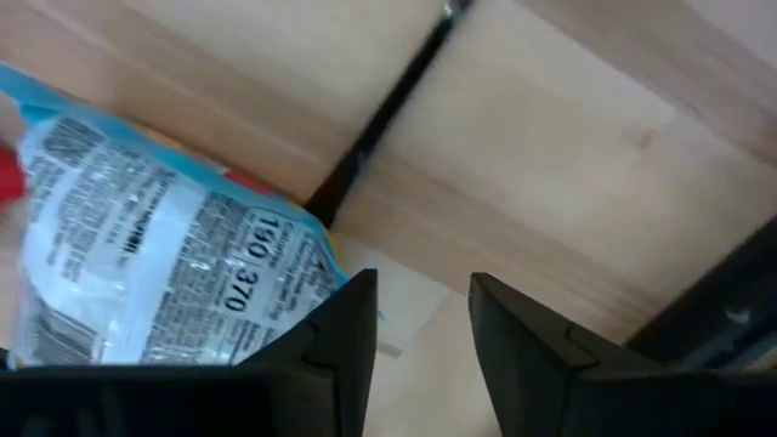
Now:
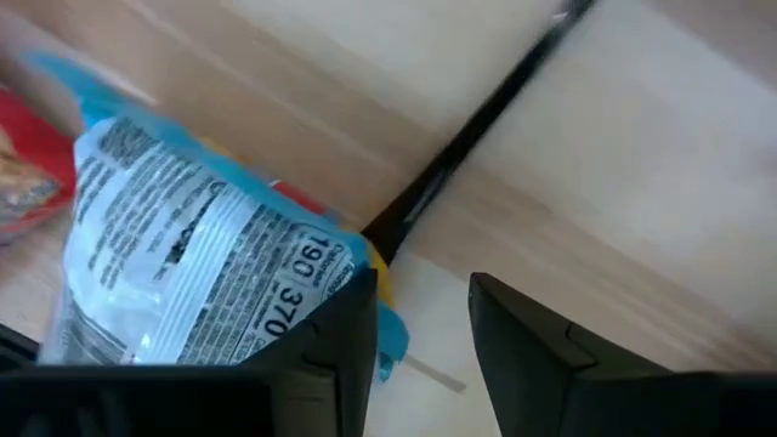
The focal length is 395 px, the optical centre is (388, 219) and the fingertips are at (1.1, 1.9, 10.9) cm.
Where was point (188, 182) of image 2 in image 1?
[139, 175]
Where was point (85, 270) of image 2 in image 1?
[46, 265]
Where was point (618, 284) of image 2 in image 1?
[524, 251]
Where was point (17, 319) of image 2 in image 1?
out of view
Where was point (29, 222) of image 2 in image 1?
out of view
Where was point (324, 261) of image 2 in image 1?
[278, 242]
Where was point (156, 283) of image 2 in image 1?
[118, 272]
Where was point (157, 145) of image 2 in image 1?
[103, 141]
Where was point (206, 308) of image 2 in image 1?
[169, 291]
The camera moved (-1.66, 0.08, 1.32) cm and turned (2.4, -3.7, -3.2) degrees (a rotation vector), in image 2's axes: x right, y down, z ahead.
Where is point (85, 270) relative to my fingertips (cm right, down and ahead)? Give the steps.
Same point in image 1: (46, 265)
Lens distortion: small
With the camera's turn undone = (46, 265) rotated by (-2.4, 3.7, 3.2) degrees = (85, 261)
Parallax in y = 261 − 270 = -9 px, too small to triangulate
Depth ≈ 10.1 cm
Right of the camera = (x − centre x) × depth ÷ focal length = (85 − 388) × 10.1 ÷ 395 = -7.7 cm
Down from the camera = (y − centre y) × depth ÷ focal length = (270 − 219) × 10.1 ÷ 395 = 1.3 cm
From the fingertips = (right, down, depth) − fingertips = (-7.7, 1.3, 10.1) − (1.1, 1.9, 10.9) = (-8.8, -0.6, -0.8) cm
Is that point where the fingertips would close? no
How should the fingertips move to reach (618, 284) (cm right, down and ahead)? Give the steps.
Same point in image 1: (524, 251)
Lens distortion: small
With the camera's turn undone = (524, 251) rotated by (-2.4, 3.7, 3.2) degrees = (551, 277)
Parallax in x = 551 − 618 = -67 px
Pixels from centre = 551 − 388 = 163 px
Depth = (focal length × move right − pixels from centre × move ahead) ÷ parallax = (395 × (-1.66) − 163 × 1.32) ÷ (-67) = (-655.7 − 215.16) ÷ (-67) = -870.86 ÷ (-67) = 13.0 cm
Right of the camera = (x − centre x) × depth ÷ focal length = (618 − 388) × 13.0 ÷ 395 = 7.6 cm
Down from the camera = (y − centre y) × depth ÷ focal length = (284 − 219) × 13.0 ÷ 395 = 2.1 cm
From the fingertips = (right, down, depth) − fingertips = (7.6, 2.1, 13.0) − (1.1, 1.9, 10.9) = (6.5, 0.2, 2.1) cm
Is that point where the fingertips would close? no
